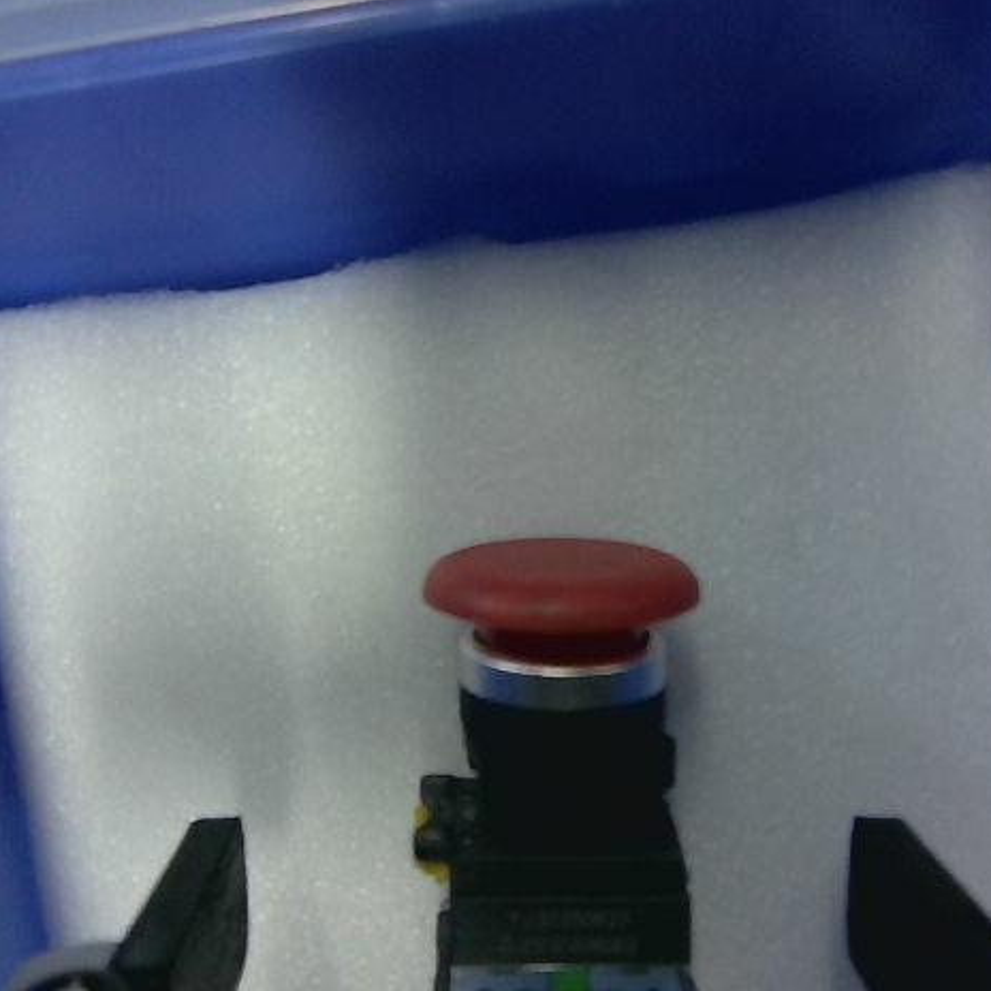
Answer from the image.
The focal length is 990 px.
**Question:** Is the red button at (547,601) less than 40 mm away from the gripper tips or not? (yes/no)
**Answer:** No

